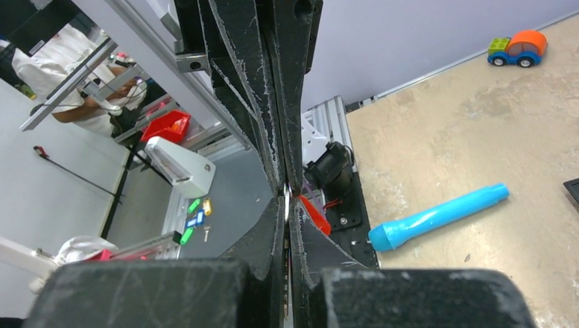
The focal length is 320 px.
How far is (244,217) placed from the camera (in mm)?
804

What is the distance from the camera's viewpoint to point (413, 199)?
0.615m

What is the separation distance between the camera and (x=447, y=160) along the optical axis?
62.4cm

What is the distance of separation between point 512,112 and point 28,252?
115.0 cm

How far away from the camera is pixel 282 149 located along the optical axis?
0.144m

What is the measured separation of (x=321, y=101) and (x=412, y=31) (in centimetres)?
28.7

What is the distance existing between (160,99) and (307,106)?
95.8cm

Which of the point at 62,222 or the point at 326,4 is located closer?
the point at 326,4

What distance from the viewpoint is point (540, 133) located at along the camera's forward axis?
563 mm

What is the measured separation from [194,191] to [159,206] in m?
1.703

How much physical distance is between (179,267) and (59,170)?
3.046 m

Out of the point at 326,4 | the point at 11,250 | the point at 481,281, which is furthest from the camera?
the point at 11,250

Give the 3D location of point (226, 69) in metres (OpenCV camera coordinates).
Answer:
(-0.032, -0.048, 0.166)

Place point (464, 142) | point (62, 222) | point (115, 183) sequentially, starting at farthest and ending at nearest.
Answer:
1. point (115, 183)
2. point (62, 222)
3. point (464, 142)

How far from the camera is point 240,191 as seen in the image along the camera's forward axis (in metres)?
0.867

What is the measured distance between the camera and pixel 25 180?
7.402 ft

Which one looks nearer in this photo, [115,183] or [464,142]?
[464,142]

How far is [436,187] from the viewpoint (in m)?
0.605

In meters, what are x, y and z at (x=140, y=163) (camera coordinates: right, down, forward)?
(-1.417, -0.003, 3.069)

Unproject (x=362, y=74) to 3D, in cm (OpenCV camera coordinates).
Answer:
(19.0, -23.4, 84.1)

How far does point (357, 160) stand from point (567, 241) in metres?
0.391

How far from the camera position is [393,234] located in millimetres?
547

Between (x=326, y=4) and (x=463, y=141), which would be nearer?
(x=463, y=141)
